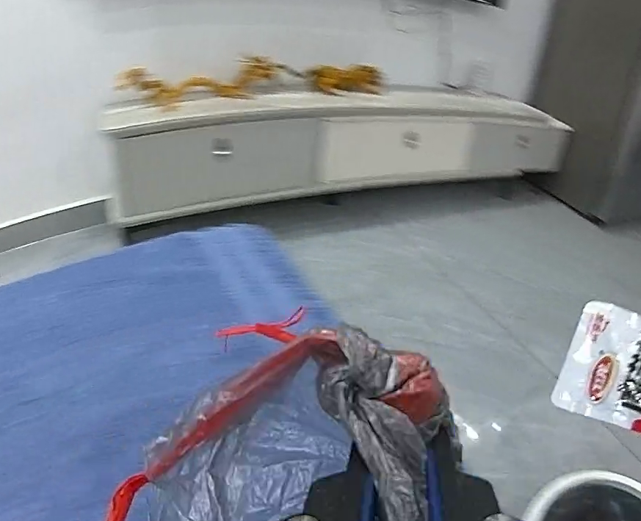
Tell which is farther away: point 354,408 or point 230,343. point 230,343
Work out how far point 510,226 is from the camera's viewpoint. about 165 centimeters
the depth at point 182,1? about 120 centimeters
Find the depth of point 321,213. about 159 centimeters
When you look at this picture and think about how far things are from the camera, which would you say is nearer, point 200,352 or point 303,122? point 200,352
